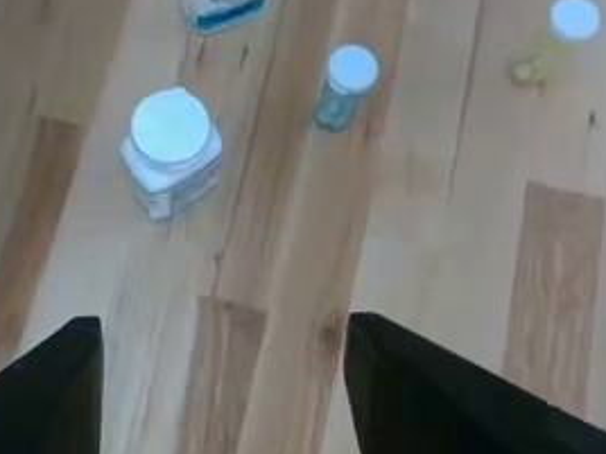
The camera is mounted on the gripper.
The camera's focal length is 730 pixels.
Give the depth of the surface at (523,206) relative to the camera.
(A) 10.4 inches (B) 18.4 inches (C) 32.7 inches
B
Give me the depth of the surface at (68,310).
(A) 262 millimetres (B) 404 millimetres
B
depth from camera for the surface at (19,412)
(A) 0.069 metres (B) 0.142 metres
A
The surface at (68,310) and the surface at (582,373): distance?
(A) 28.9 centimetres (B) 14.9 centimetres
A
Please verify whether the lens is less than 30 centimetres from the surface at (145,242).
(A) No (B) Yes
A
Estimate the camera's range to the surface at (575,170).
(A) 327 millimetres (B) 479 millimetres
B
